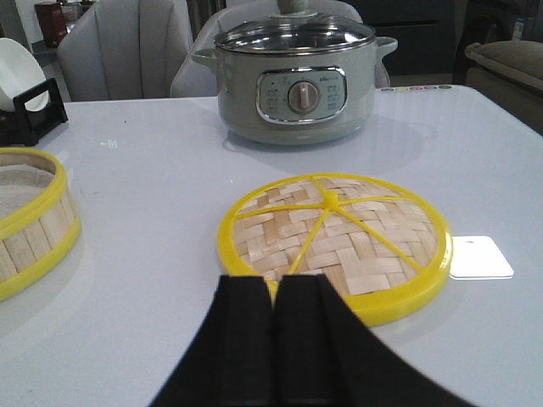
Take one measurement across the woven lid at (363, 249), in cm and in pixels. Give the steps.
Real size ~ 21.4 cm
Opposite edges: (233, 207), (447, 276)
Size in pixels = sqrt((447 - 233)**2 + (276 - 207)**2) = 225 px
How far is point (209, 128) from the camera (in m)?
0.706
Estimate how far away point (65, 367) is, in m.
0.300
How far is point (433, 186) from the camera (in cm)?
50.0
